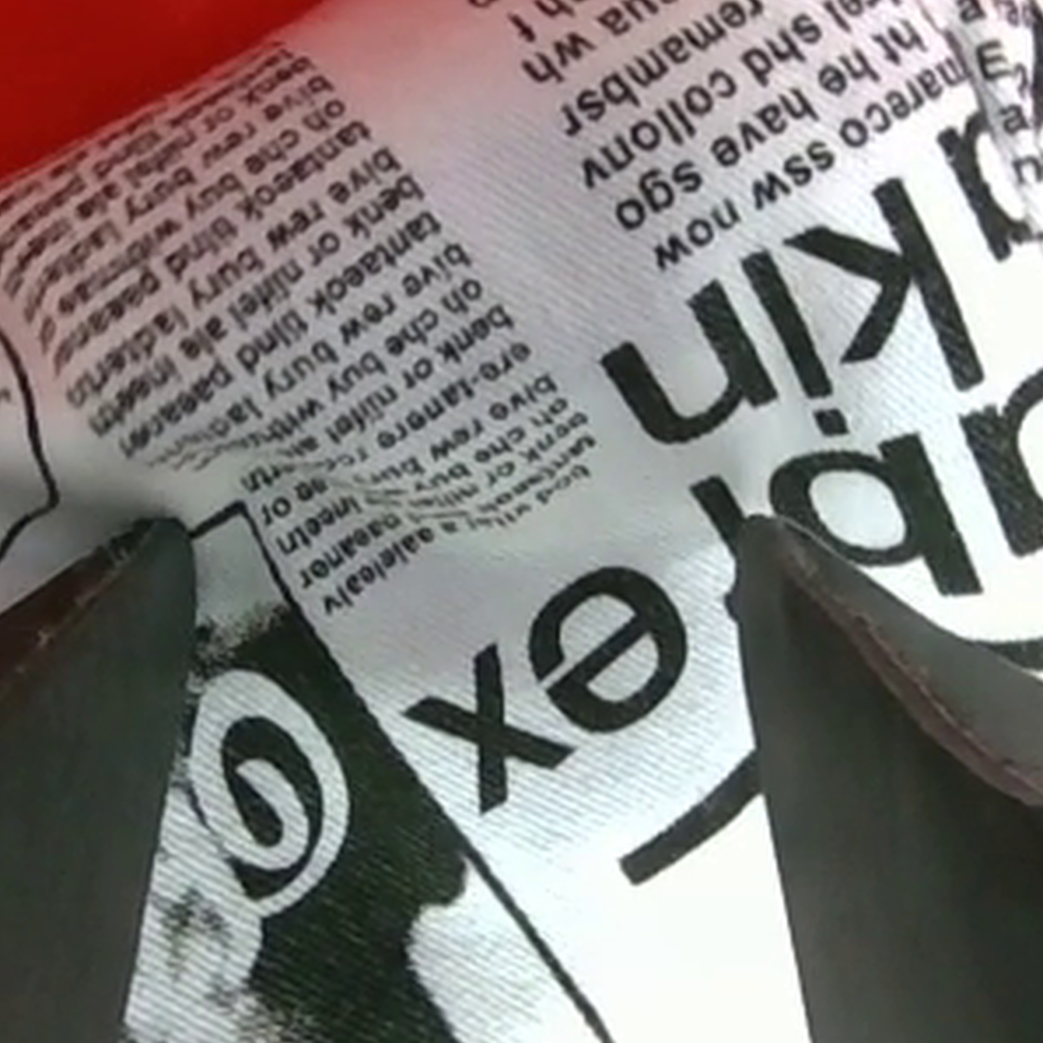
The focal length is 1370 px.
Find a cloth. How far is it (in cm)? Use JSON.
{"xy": [911, 204], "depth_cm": 13.5}
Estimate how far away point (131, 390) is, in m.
0.13
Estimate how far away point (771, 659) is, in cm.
13.1
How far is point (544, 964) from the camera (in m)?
0.14
